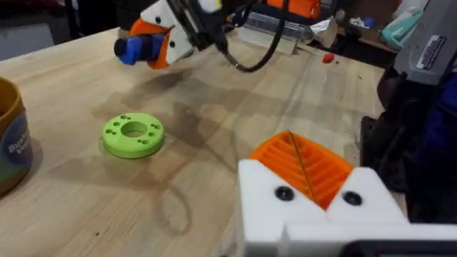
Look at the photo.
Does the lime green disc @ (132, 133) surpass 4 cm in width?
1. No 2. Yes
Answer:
2
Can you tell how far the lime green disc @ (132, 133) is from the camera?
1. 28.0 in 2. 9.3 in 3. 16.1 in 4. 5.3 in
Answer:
3
